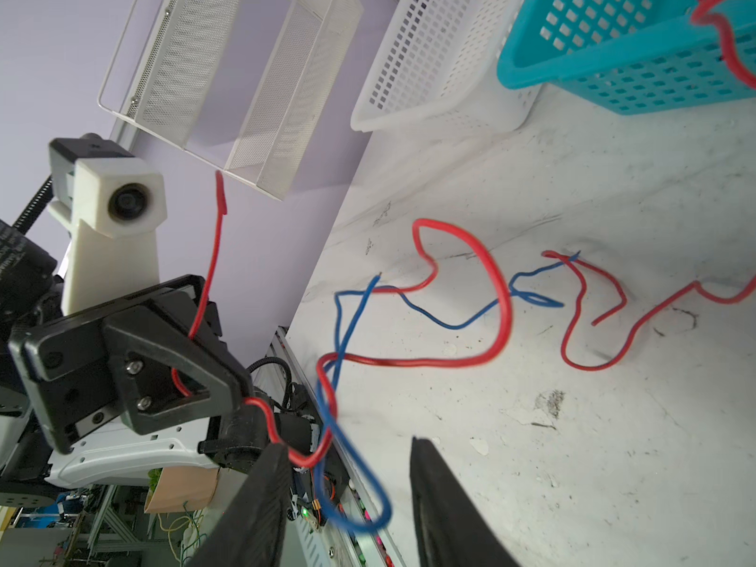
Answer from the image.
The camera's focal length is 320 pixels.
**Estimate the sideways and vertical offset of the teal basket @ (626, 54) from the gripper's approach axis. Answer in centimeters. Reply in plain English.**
The sideways and vertical offset from the gripper's axis to the teal basket @ (626, 54) is 14.6 cm right and 10.9 cm up.

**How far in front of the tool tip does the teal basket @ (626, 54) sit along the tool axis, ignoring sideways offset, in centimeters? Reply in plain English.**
Counting only the direction the gripper points, the teal basket is ahead of the jaw tips by 13.0 cm.

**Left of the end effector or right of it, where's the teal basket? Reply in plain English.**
In the photo, the teal basket is found to the right of the gripper.

